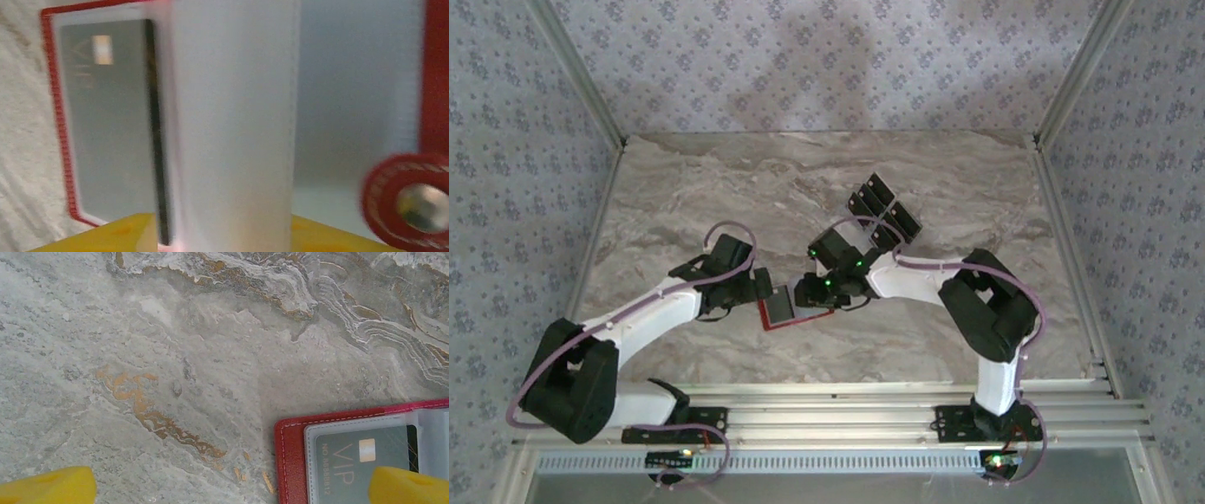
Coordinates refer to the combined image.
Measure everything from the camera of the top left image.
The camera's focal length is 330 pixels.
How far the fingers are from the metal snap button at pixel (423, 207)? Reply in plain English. The gap between the jaw tips and the metal snap button at pixel (423, 207) is about 54 mm.
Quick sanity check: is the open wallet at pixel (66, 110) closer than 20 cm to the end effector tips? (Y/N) Y
